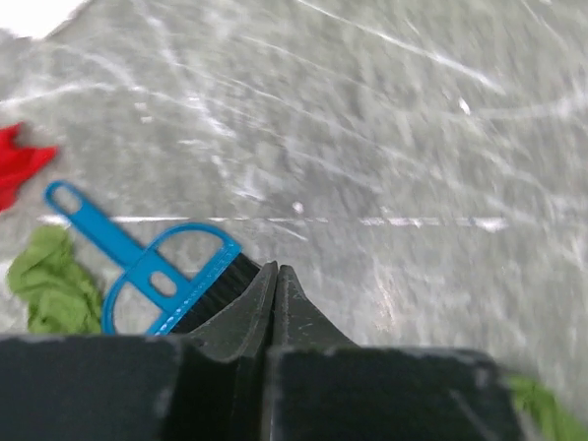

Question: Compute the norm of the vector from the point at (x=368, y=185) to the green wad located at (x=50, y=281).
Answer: About 218 mm apart.

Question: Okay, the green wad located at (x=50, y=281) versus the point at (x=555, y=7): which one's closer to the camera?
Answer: Pretty sure it's the green wad located at (x=50, y=281).

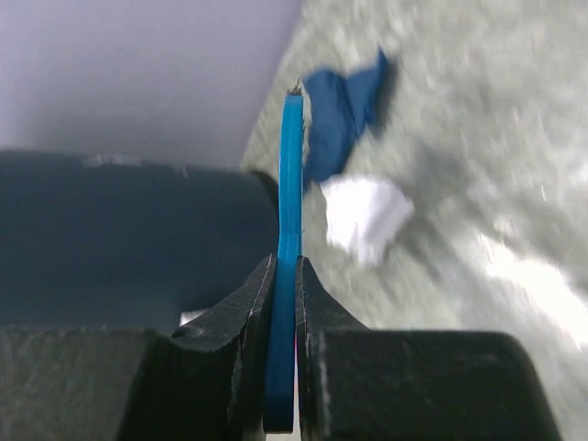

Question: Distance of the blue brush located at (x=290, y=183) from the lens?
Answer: Roughly 143 mm.

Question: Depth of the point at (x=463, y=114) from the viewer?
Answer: 213 mm.

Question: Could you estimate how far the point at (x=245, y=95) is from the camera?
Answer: Estimated at 447 mm.

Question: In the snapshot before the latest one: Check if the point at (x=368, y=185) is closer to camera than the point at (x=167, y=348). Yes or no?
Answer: No

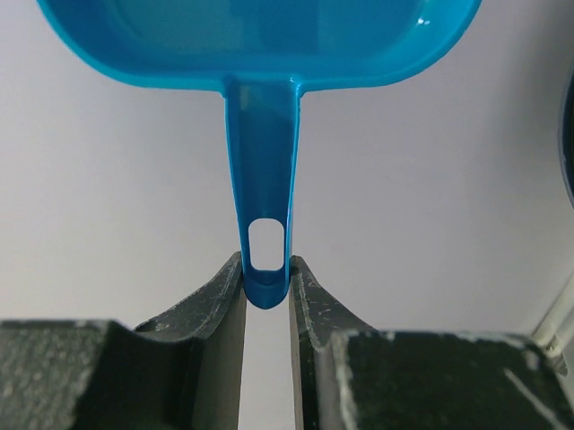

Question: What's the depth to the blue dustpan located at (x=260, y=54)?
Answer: Roughly 100 mm.

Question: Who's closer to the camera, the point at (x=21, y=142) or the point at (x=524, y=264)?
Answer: Going with the point at (x=21, y=142).

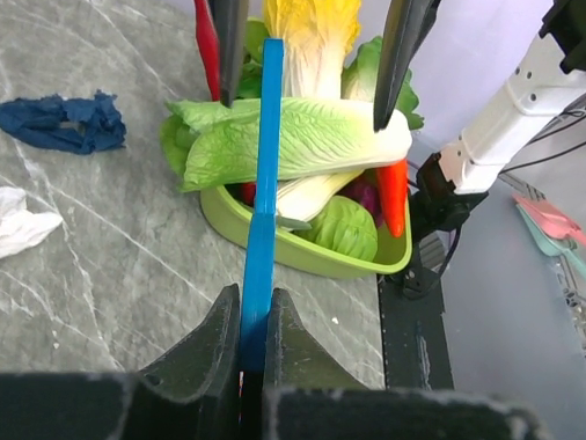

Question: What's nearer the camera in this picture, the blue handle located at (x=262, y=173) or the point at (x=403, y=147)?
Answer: That would be the blue handle located at (x=262, y=173).

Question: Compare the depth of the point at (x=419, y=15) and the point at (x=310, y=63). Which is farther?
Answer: The point at (x=310, y=63), I'd say.

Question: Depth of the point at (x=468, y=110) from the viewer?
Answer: The camera is 883 mm from the point at (x=468, y=110).

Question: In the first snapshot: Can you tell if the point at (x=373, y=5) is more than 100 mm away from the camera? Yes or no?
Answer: Yes

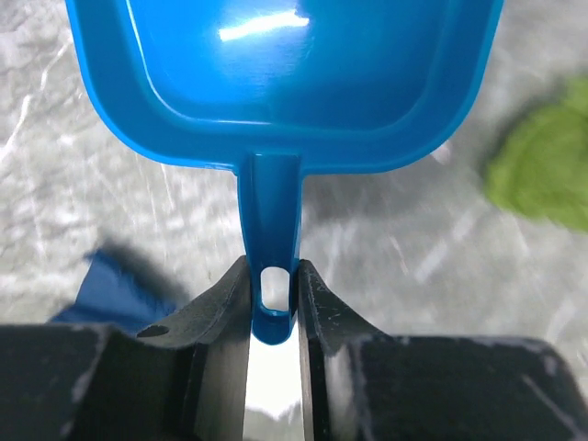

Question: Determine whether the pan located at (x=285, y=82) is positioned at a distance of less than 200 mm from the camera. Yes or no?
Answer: Yes

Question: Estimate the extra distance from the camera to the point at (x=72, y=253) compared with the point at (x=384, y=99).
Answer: 74 mm, approximately.

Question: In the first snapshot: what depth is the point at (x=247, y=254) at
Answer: Looks like 265 mm.

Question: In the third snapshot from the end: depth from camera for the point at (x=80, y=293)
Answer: The point at (x=80, y=293) sits about 290 mm away.

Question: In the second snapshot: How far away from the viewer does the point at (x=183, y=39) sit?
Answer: That's 378 mm.

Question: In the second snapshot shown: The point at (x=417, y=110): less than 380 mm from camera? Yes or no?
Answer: Yes

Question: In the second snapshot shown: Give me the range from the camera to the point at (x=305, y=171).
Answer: Looks like 348 mm.

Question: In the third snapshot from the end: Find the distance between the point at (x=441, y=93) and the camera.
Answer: Looks like 235 mm.

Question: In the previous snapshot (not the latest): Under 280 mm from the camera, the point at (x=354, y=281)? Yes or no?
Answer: No

